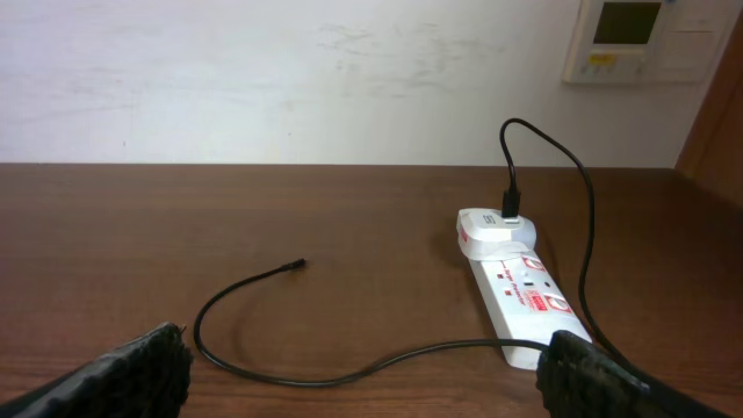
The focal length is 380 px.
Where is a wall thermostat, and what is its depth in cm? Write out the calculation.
Position in the image: (639, 40)
Edges: (571, 41), (720, 41)
Span in pixels = 720 - 571 = 149 px
True span ≈ 22.6 cm
Distance from the camera = focal length * true span / span in pixels = 380 * 22.6 / 149 = 57.6 cm
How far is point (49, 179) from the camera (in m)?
0.562
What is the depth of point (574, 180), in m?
0.602
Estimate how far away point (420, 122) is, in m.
0.599
